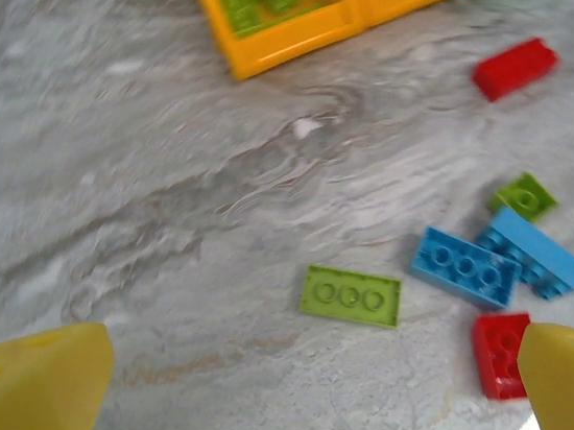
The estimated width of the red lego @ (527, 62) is 34 mm.
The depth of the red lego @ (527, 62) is 337 mm.
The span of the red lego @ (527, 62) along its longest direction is 69 mm.
